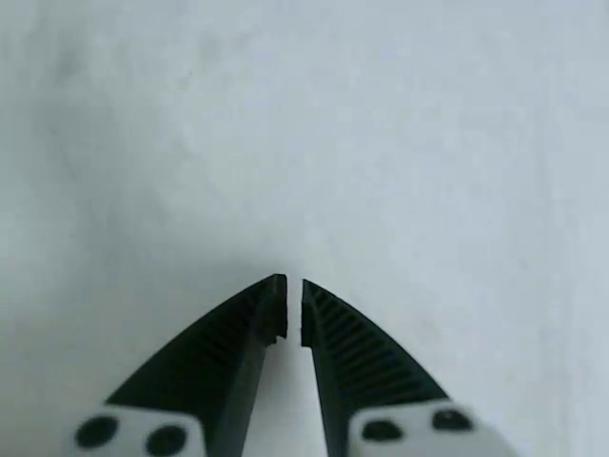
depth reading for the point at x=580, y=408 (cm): 13.4
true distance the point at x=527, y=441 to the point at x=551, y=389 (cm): 1.8
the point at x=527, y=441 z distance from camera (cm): 13.4
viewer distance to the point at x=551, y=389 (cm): 13.5
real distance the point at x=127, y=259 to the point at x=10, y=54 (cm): 8.4
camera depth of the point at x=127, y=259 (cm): 14.1
